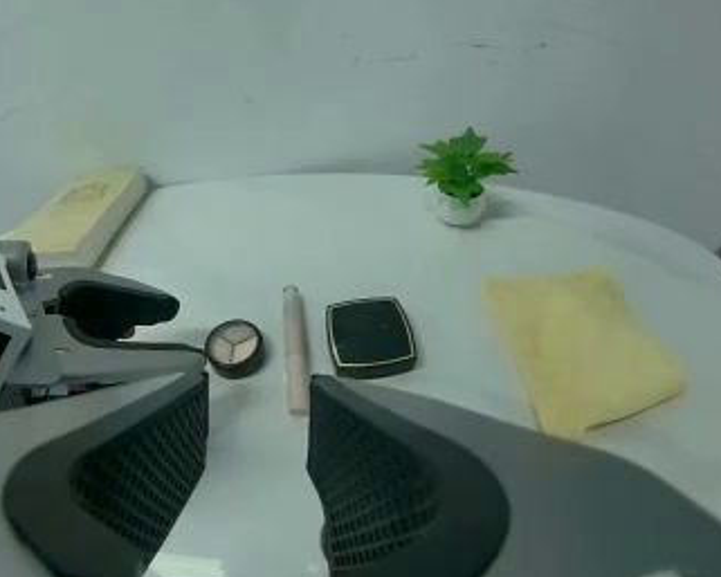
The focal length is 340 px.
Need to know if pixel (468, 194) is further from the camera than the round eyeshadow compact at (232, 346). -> Yes.
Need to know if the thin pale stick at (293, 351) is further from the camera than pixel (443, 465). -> Yes.
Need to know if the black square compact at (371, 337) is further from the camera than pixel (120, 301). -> Yes.
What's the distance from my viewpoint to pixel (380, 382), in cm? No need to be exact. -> 28 centimetres.
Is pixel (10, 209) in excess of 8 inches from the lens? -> Yes.
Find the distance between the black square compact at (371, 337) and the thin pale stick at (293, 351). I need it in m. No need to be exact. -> 0.06 metres.
